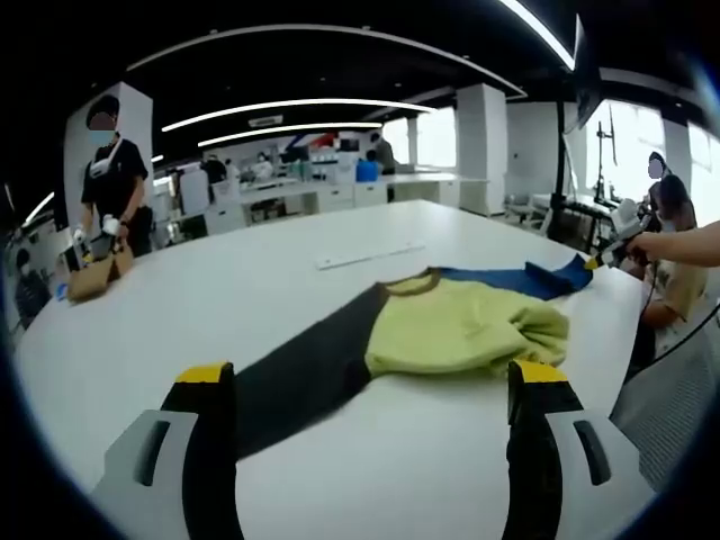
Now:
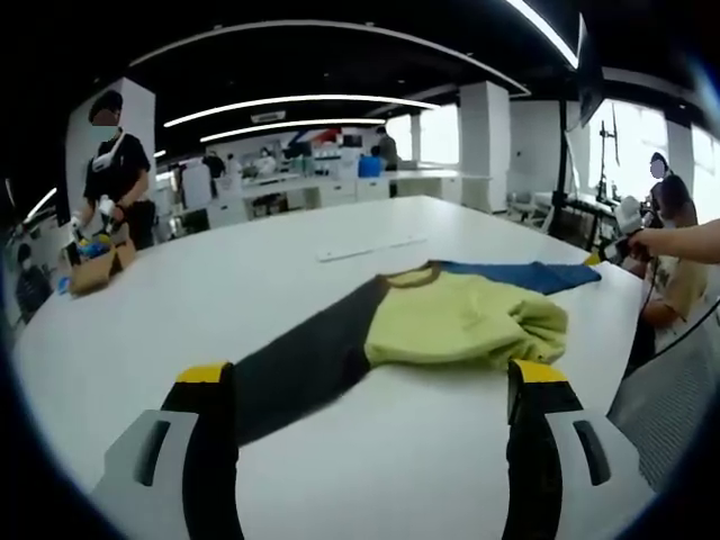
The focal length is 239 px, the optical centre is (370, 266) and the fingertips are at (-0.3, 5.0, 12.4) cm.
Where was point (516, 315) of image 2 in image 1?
[517, 322]
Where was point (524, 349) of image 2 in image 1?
[526, 356]
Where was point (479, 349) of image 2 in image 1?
[481, 359]
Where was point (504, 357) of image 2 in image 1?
[505, 365]
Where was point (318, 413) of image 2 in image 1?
[320, 424]
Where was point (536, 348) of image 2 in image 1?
[537, 355]
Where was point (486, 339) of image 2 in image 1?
[488, 348]
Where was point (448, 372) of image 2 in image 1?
[449, 382]
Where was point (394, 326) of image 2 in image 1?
[394, 336]
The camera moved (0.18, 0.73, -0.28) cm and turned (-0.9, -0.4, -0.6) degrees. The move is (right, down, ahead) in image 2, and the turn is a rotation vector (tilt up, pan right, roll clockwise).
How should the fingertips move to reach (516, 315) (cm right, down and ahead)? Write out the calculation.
Same point in image 1: (517, 322)
Lens distortion: too large to triangulate
Depth by eye: about 27.8 cm
Right of the camera: about 20.1 cm
Down from the camera: about 6.7 cm
From the fingertips = (right, down, depth) - fingertips = (20.1, 6.7, 27.8) - (-0.3, 5.0, 12.4) = (20.4, 1.7, 15.4) cm
Is that point where the fingertips would close? no
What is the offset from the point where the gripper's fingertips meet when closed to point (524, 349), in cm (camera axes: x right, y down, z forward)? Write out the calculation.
Same point in image 1: (526, 356)
Lens distortion: too large to triangulate
Depth by eye: about 22.5 cm
Right of the camera: about 18.1 cm
Down from the camera: about 9.7 cm
From the fingertips = (right, down, depth) - fingertips = (18.1, 9.7, 22.5) - (-0.3, 5.0, 12.4) = (18.4, 4.7, 10.1) cm
Is that point where the fingertips would close? no
